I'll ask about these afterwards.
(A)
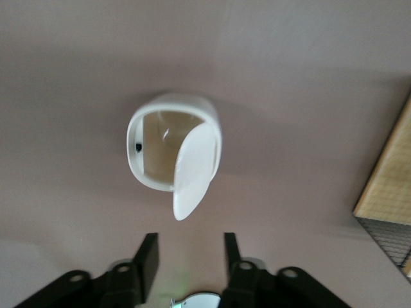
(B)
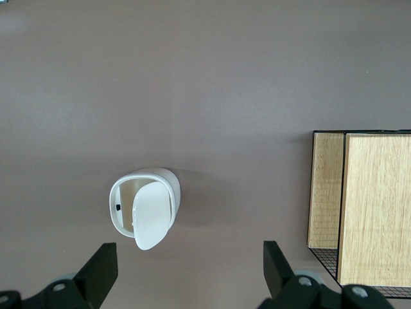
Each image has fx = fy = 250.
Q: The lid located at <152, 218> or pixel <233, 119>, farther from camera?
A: Pixel <233, 119>
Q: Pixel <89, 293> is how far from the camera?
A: Approx. 107 millimetres
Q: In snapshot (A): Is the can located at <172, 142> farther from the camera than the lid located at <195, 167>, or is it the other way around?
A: The can
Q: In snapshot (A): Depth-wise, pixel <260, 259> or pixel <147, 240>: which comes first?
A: Pixel <147, 240>
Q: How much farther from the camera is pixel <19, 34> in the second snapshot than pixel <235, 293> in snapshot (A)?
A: 519 millimetres
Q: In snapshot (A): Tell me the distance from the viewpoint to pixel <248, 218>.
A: Approx. 555 millimetres
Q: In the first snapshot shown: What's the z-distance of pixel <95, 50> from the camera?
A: Approx. 423 millimetres
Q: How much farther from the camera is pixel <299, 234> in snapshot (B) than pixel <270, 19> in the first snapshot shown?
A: 236 millimetres
